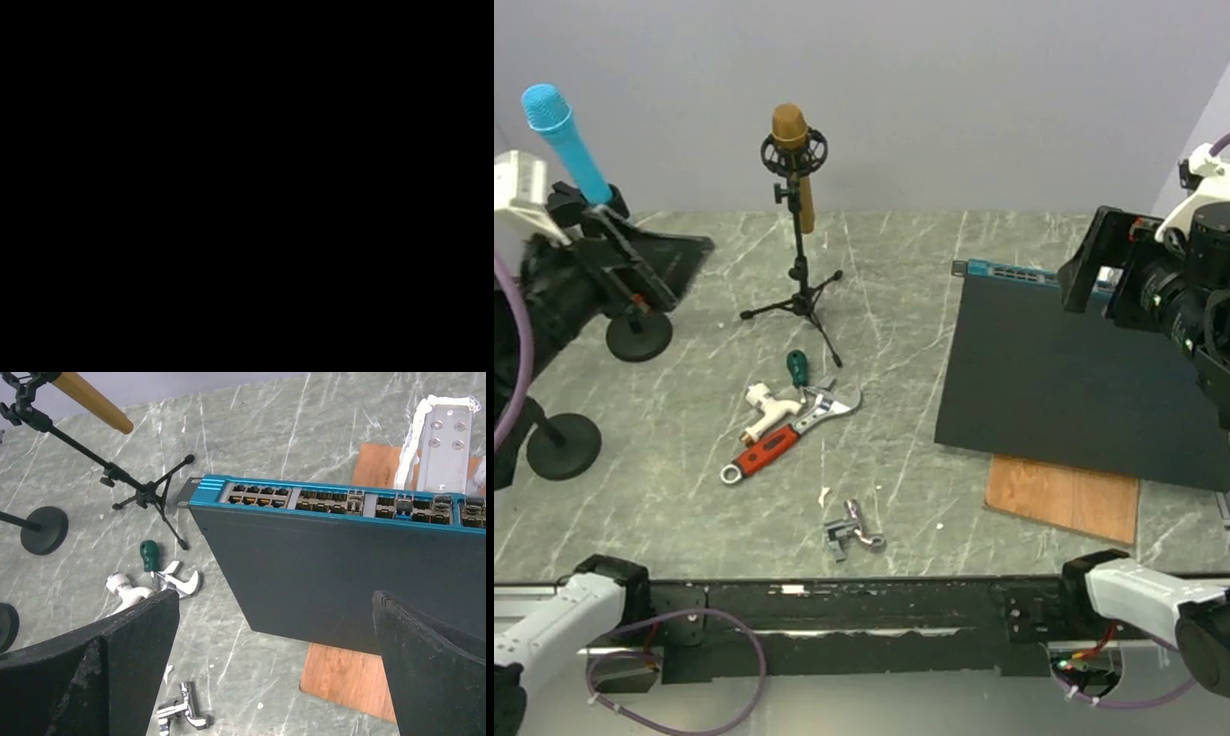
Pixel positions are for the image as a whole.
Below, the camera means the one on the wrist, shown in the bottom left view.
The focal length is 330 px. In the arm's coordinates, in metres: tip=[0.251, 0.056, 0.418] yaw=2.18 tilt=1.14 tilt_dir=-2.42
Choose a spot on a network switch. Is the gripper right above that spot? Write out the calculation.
Network switch: at (414, 569)
Spot straight below the gripper: (336, 624)
Gap right in the picture ~ 0.084 m
Gap up in the picture ~ 0.042 m
Picture right, in the arm's axes = (cos(yaw), sin(yaw)) = (cos(2.18), sin(2.18)) = (-0.572, 0.820)
Picture up, in the arm's axes = (-sin(yaw), cos(yaw)) = (-0.820, -0.572)
Move = gap right * picture right + gap up * picture up = 0.084 * (-0.572, 0.820) + 0.042 * (-0.820, -0.572) = (-0.082, 0.045) m
Target = tip + move = (0.251, 0.056) + (-0.082, 0.045) = (0.169, 0.101) m
Length of the move = sqrt((-0.082)**2 + 0.045**2) = 0.094 m
Lined up (within 0.02 m)? 0.094 >= 0.02, so no
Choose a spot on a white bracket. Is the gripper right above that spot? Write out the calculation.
White bracket: at (444, 444)
Spot straight below the gripper: (336, 624)
Gap right in the picture ~ 0.117 m
Gap up in the picture ~ 0.151 m
Picture right, in the arm's axes = (cos(yaw), sin(yaw)) = (cos(2.18), sin(2.18)) = (-0.572, 0.820)
Picture up, in the arm's axes = (-sin(yaw), cos(yaw)) = (-0.820, -0.572)
Move = gap right * picture right + gap up * picture up = 0.117 * (-0.572, 0.820) + 0.151 * (-0.820, -0.572) = (-0.191, 0.010) m
Target = tip + move = (0.251, 0.056) + (-0.191, 0.010) = (0.060, 0.066) m
Length of the move = sqrt((-0.191)**2 + 0.010**2) = 0.191 m
Lined up (within 0.02 m)? 0.191 >= 0.02, so no
